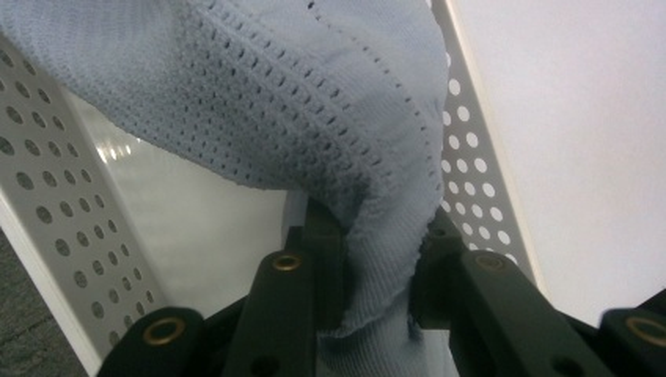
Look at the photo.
Q1. For this image, determine the depth of the cloth at 330,101. I need it in centimetres.
A1. Seen from the camera, the cloth at 330,101 lies at a depth of 7.7 cm.

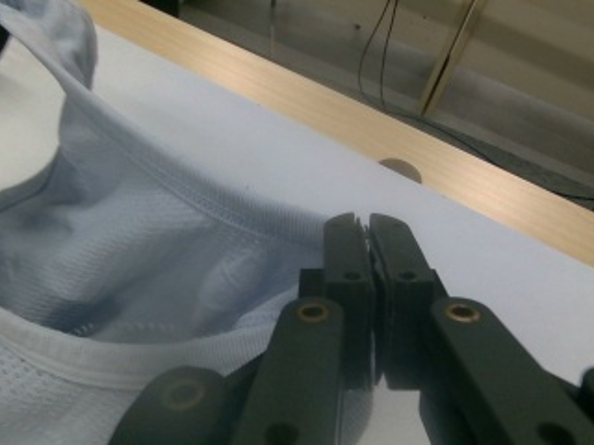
Q2. For this image, determine the depth of pixel 494,306. I need it in centimetres.
A2. Seen from the camera, pixel 494,306 lies at a depth of 29.7 cm.

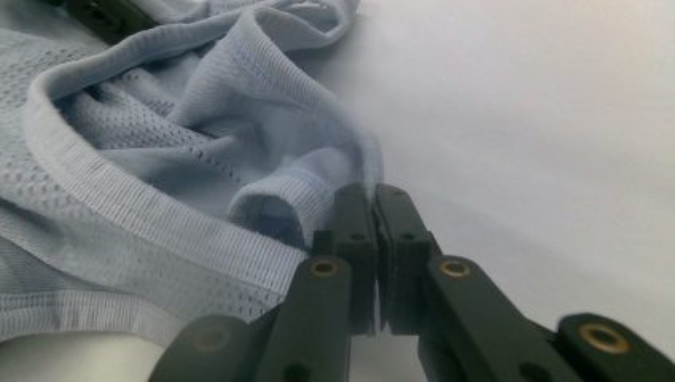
Q3. For this image, determine the depth of pixel 250,296. I need it in centimetres.
A3. Seen from the camera, pixel 250,296 lies at a depth of 9.7 cm.

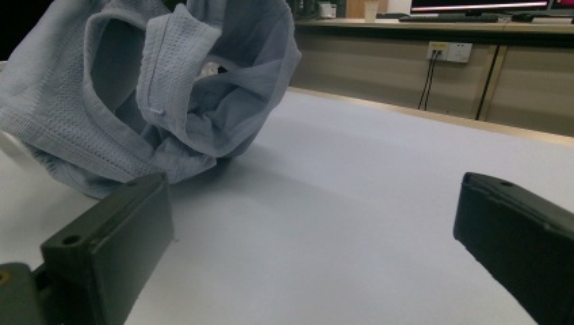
Q4. For this image, determine the depth of the bunched garment at 155,88. I need it in centimetres.
A4. Seen from the camera, the bunched garment at 155,88 lies at a depth of 18.2 cm.

